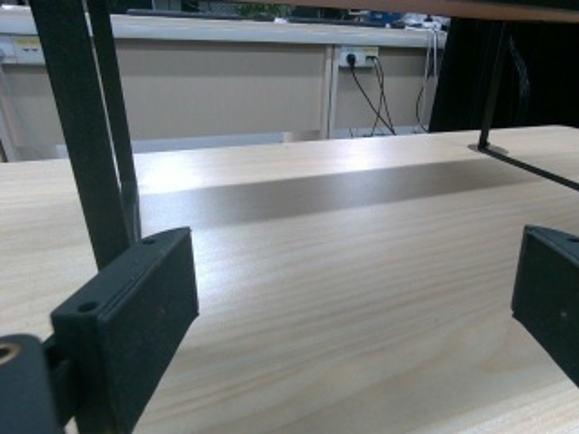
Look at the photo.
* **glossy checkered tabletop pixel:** Glossy checkered tabletop not found.
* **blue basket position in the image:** Blue basket not visible.
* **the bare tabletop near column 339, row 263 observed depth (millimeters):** 191
